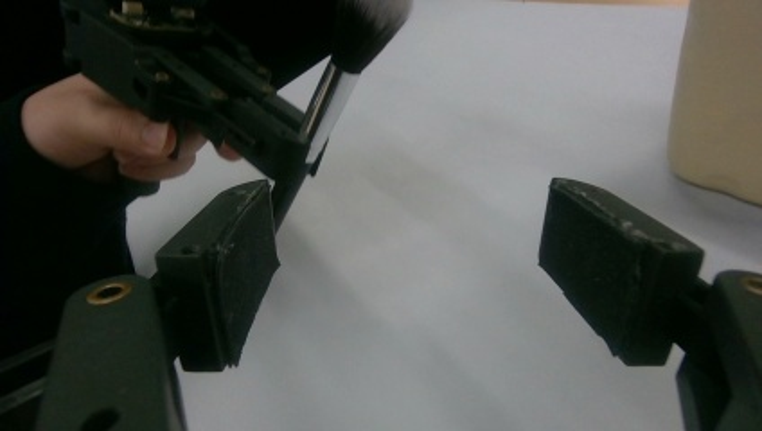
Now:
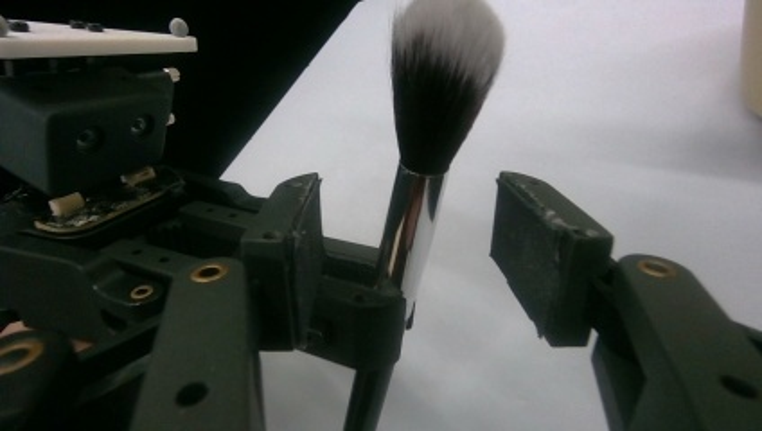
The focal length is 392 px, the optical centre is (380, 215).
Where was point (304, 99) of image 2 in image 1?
hidden
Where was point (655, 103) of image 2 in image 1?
[610, 145]
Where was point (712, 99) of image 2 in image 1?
[650, 153]
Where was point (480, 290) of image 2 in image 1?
[425, 248]
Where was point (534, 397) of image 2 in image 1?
[435, 330]
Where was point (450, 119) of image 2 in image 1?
moved
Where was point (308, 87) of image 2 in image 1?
hidden
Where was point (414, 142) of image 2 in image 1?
moved
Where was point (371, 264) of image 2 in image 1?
moved
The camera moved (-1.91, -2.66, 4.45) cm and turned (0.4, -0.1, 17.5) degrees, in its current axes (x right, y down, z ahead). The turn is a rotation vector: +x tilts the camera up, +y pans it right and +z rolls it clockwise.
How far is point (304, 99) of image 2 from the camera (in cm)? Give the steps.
Match in image 1: hidden, so can't triangulate
Depth by eye ~ 46.4 cm
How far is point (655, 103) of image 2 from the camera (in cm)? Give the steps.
Match in image 1: (610, 145)
Lens distortion: small
With the camera's turn undone = (610, 145) rotated by (-0.4, 0.1, -17.5) degrees = (579, 82)
Disparity in x = 579 - 655 = -76 px
Pixels from centre = 579 - 380 = 199 px
Depth = (focal length * move right - pixels from centre * move ahead) / disparity = (392 * (-1.91) - 199 * 4.45) / (-76) = (-748.72 - 885.55) / (-76) = -1634.27 / (-76) = 21.5 cm
